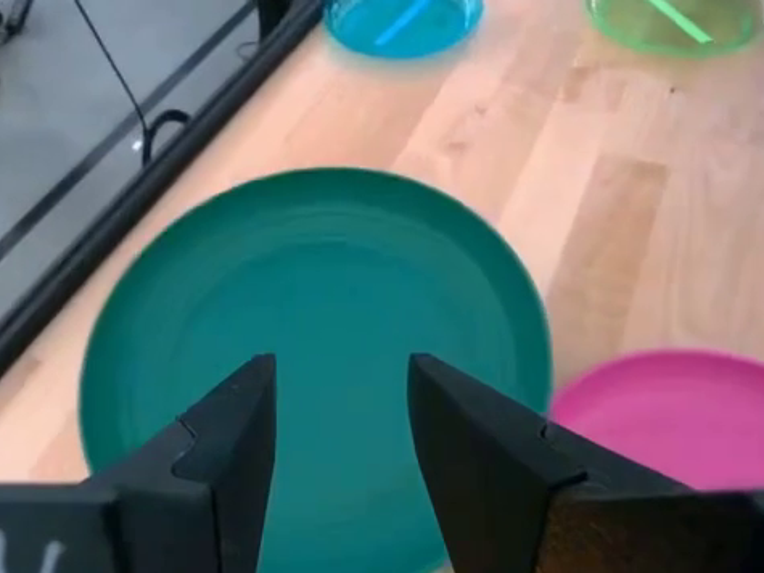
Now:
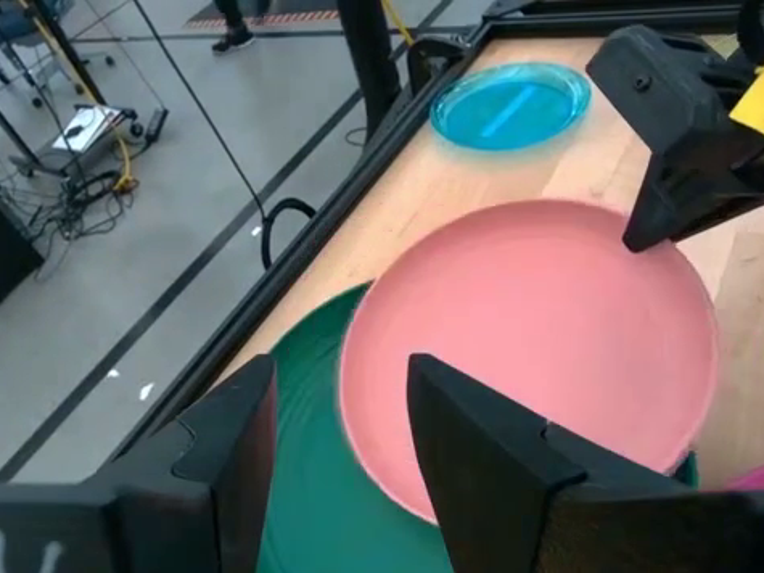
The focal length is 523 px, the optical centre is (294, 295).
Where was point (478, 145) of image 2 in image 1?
[370, 52]
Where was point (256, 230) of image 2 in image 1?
[137, 145]
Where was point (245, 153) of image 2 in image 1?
[126, 58]
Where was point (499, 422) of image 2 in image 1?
on the gripper
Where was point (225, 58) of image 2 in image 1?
out of view
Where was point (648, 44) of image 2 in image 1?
moved
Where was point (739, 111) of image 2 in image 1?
moved
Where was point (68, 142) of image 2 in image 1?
out of view
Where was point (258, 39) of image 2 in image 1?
out of view
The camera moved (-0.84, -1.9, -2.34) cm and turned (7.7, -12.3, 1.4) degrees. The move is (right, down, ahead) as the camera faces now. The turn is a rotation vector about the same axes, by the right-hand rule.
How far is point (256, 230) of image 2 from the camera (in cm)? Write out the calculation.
Match in image 1: (137, 145)
Lens distortion: small
Without the rotation = (137, 145) rotated by (-7.7, 12.3, -1.4) degrees = (254, 225)
Parallax in y = 225 - 230 = -5 px, too small to triangulate
Estimated depth ~ 210.0 cm
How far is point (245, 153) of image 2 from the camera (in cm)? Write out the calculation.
Match in image 1: (126, 58)
Lens distortion: small
Without the rotation = (126, 58) rotated by (-7.7, 12.3, -1.4) degrees = (244, 149)
Parallax in y = 149 - 153 = -4 px, too small to triangulate
Estimated depth ~ 253.5 cm
